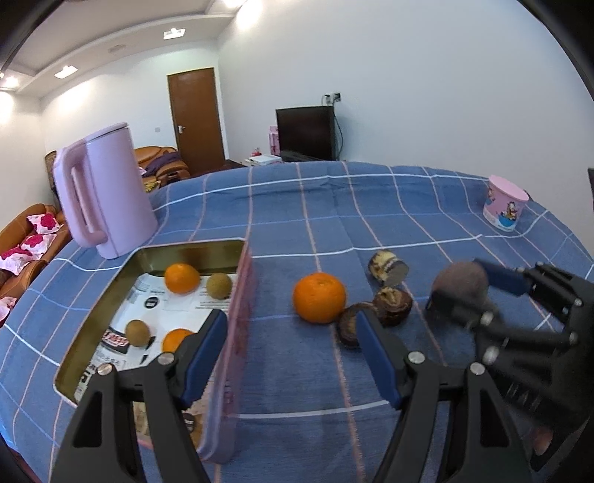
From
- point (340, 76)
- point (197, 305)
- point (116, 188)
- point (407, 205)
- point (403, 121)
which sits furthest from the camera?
point (340, 76)

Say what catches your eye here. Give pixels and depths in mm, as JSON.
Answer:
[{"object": "counter", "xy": [371, 208], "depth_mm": 360}, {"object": "pink tin", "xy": [241, 297], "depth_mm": 175}]

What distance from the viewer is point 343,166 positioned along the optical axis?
1.282 ft

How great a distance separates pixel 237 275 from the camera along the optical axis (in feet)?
0.580

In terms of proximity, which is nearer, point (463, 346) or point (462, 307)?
point (462, 307)

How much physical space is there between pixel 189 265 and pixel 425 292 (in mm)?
251

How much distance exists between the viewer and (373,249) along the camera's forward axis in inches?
10.68

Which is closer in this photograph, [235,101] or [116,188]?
[116,188]

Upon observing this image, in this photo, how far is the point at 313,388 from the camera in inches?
5.54

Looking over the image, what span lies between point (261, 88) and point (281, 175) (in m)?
2.539

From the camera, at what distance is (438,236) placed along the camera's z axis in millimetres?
285

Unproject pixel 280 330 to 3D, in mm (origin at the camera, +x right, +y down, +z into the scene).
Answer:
(-9, 65, 187)

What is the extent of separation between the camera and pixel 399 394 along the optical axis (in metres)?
0.059

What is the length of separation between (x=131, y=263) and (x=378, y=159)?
148.3cm

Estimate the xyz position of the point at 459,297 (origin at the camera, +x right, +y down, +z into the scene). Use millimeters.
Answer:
(103, 27, 109)

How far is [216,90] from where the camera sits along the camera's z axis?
3.231 m

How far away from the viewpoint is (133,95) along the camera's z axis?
241.5 centimetres

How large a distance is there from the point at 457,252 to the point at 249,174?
367mm
